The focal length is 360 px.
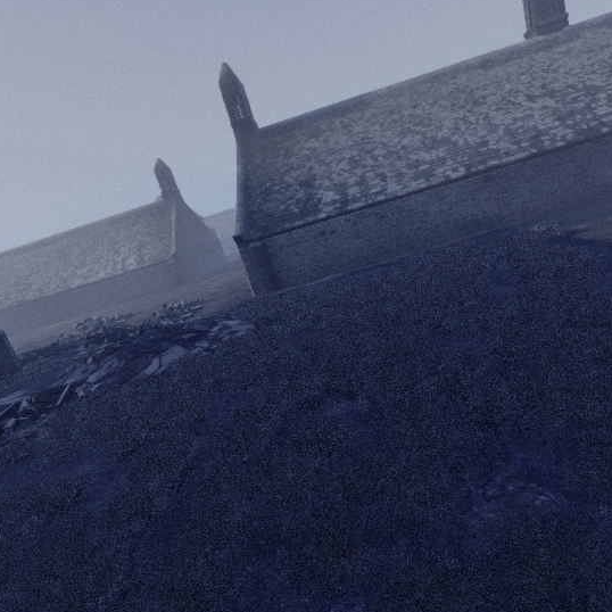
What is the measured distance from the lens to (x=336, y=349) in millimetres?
8146

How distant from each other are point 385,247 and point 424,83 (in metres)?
11.3

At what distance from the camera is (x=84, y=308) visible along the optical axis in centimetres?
3840

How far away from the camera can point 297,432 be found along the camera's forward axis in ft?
20.1

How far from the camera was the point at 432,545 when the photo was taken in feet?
11.1

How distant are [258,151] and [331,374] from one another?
738 inches

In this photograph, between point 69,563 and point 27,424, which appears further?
point 27,424

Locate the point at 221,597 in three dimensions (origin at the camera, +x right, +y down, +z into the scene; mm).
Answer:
(-782, 2716, 3474)

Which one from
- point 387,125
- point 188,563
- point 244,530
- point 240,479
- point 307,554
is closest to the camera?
point 307,554

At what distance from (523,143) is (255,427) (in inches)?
723

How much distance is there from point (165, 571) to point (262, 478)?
51.1 inches

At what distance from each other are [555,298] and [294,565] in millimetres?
6600

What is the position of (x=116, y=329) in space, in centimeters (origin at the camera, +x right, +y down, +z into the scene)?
(-951, 115, 1886)

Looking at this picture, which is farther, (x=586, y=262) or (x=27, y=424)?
(x=27, y=424)

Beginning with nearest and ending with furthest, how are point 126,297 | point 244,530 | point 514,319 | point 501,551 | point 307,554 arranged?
1. point 501,551
2. point 307,554
3. point 244,530
4. point 514,319
5. point 126,297

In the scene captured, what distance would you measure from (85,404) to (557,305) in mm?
11182

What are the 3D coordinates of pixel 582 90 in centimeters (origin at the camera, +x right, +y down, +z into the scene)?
(1400, -1090, 1757)

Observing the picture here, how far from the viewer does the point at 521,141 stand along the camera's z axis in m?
17.0

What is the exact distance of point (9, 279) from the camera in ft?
136

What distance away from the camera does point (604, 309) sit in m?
6.16

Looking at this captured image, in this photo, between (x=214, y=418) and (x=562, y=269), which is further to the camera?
(x=562, y=269)

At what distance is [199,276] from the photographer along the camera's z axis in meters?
40.2

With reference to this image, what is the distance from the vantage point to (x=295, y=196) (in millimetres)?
19314
